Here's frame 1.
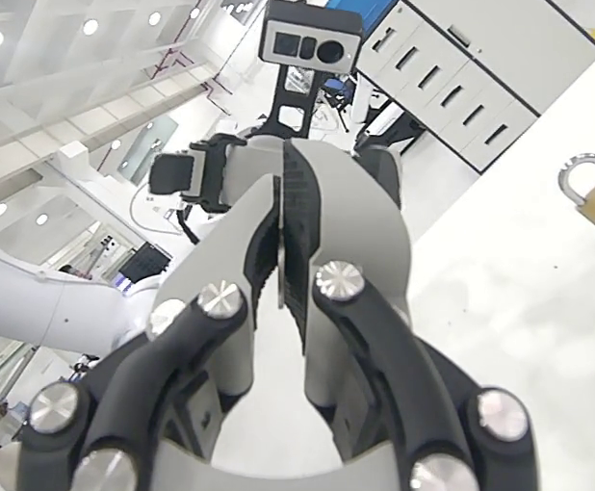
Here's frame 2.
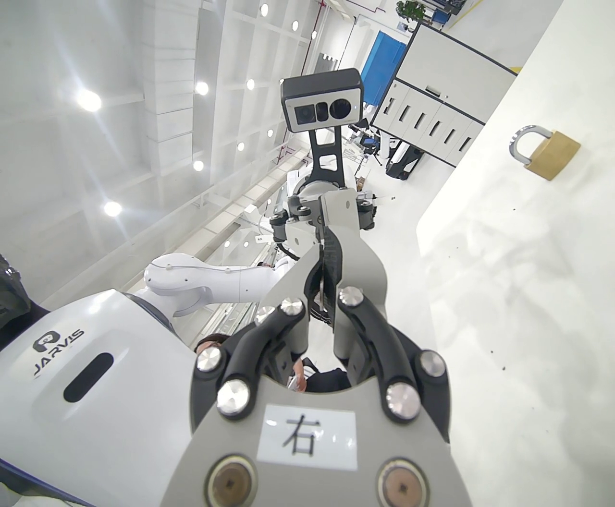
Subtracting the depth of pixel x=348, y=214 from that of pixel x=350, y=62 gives 212.0 in.
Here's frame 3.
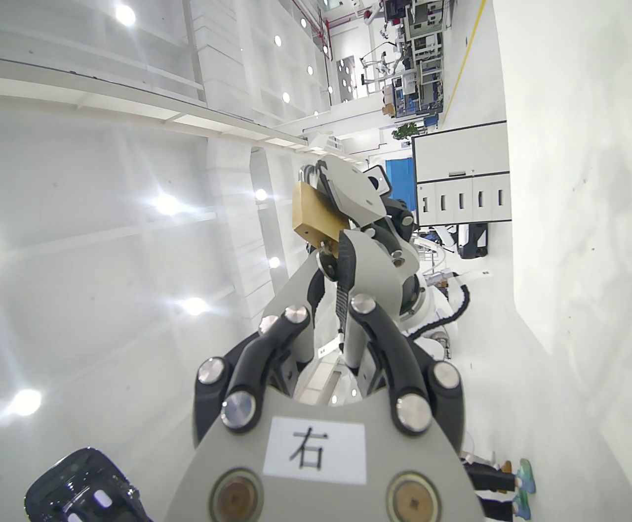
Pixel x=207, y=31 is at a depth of 150.6 in.
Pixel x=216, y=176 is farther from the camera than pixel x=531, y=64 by 149.7 in.
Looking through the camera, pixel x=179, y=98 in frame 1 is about 259.6 in away.
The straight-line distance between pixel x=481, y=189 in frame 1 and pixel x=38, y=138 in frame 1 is 247.5 in.
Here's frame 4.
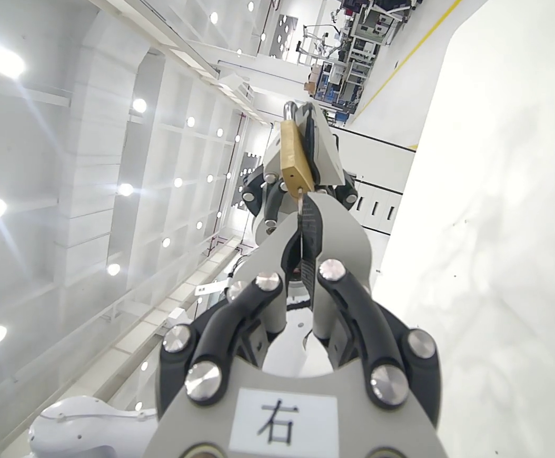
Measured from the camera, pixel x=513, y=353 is 8.0 in away.
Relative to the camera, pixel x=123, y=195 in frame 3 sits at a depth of 123.7 in.
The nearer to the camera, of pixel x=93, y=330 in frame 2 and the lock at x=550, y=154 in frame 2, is the lock at x=550, y=154 in frame 2.
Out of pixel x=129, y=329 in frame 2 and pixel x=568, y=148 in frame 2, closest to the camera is pixel x=568, y=148 in frame 2.
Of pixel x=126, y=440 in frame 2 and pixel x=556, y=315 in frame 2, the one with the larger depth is pixel x=126, y=440 in frame 2.
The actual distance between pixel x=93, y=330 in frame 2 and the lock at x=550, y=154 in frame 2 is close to 25.3 in.
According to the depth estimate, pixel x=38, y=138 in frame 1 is 221.0 in from the camera.
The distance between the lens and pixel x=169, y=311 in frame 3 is 141.9 in.
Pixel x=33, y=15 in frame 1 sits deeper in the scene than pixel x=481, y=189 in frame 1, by 148.7 in.
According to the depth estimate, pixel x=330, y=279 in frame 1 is 3.5 in from the camera.
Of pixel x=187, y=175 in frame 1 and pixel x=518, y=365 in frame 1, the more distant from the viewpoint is pixel x=518, y=365 in frame 1.
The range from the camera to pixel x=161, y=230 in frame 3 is 139.2 in.
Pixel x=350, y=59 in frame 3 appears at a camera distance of 257.1 in.
